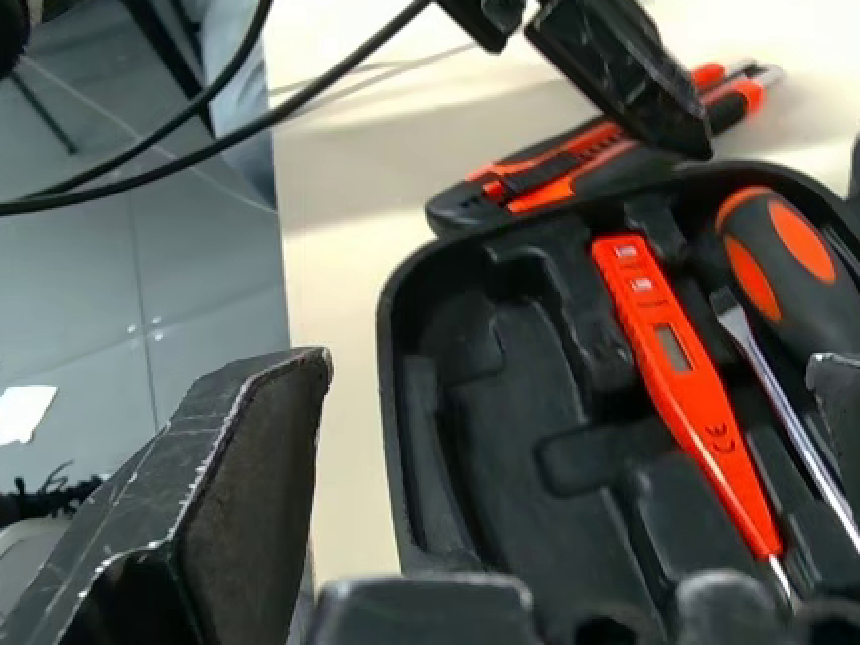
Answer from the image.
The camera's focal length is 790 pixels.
Moving the orange-and-black handle away from the photo's centre by pulling: which side is the puller on, right or left?
A: left
B: right
B
Is a leftward sweep from the image centre the one that risks meeting the orange-and-black handle?
A: no
B: yes
A
